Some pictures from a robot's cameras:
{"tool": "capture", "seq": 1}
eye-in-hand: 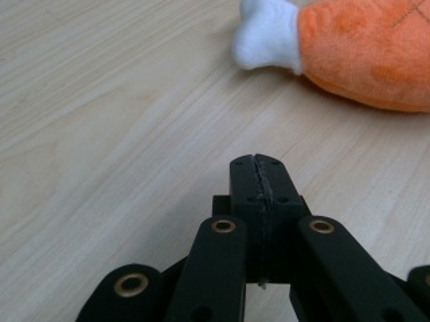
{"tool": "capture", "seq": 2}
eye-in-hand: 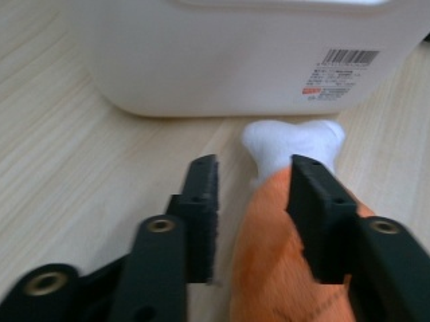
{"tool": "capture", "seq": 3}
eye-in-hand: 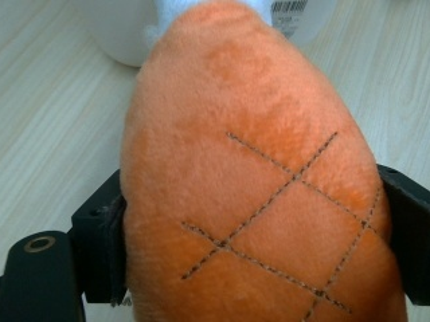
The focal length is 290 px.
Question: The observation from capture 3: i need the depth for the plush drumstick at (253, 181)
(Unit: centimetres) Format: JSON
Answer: {"answer_cm": 6.4}

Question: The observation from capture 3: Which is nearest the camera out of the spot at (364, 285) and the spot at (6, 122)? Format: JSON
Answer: {"answer": "spot at (364, 285)"}

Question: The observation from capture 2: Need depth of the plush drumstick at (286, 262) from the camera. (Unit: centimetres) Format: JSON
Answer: {"answer_cm": 8.9}

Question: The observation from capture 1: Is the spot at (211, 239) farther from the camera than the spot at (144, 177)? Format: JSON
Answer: {"answer": false}

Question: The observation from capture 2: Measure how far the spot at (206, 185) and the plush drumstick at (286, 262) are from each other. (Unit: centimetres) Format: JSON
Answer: {"answer_cm": 3.5}

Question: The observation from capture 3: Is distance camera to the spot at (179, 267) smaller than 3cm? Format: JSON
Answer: {"answer": false}

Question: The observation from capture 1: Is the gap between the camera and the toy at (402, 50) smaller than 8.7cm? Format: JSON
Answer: {"answer": false}

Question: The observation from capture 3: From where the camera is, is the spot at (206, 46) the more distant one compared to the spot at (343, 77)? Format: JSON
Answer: {"answer": false}

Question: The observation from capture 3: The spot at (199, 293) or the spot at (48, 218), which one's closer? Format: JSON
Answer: {"answer": "spot at (199, 293)"}

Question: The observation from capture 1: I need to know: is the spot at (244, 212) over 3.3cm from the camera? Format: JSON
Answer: {"answer": true}

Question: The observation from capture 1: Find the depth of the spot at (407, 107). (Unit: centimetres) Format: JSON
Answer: {"answer_cm": 15.1}

